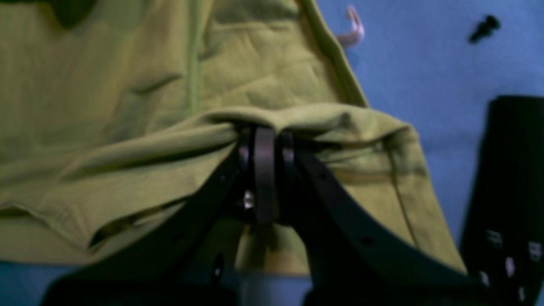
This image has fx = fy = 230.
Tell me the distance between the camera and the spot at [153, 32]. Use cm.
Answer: 14.5cm
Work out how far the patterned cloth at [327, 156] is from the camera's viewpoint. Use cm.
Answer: Not found
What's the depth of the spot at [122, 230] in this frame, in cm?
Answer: 12.2cm
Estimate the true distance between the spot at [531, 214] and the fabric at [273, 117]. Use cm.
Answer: 12.6cm
